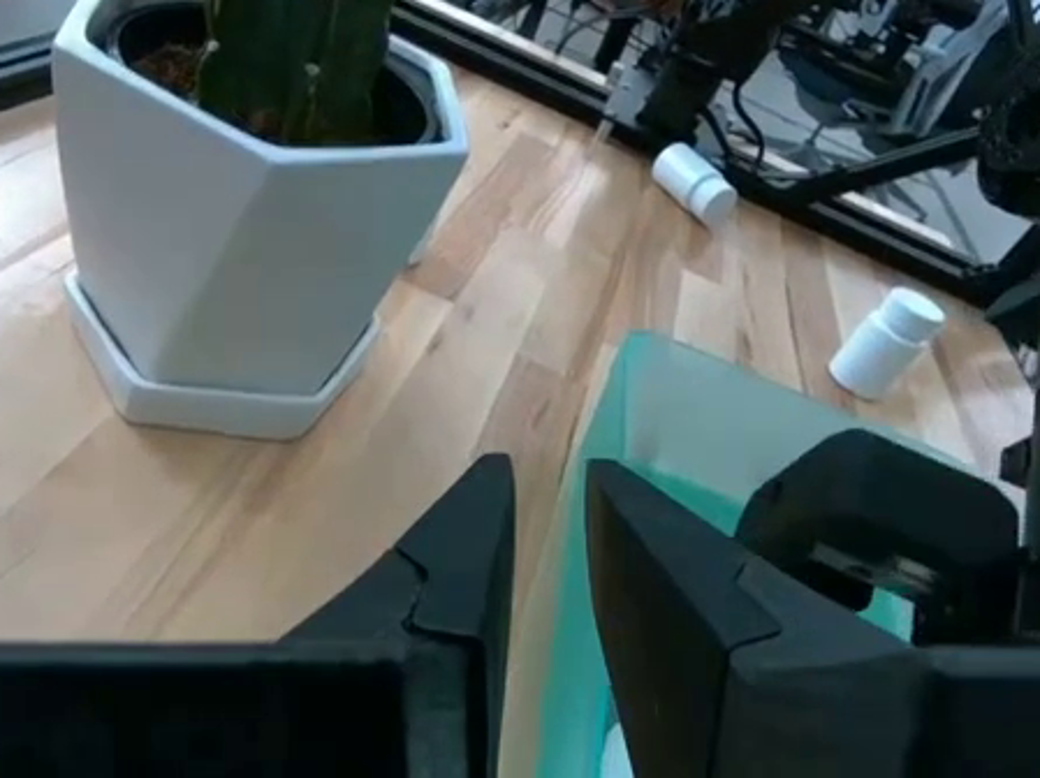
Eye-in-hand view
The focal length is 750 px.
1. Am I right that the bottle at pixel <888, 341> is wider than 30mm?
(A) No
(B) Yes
B
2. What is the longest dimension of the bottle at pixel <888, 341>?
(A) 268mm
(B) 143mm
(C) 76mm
C
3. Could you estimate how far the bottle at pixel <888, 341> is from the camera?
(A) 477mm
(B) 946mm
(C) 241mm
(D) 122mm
A
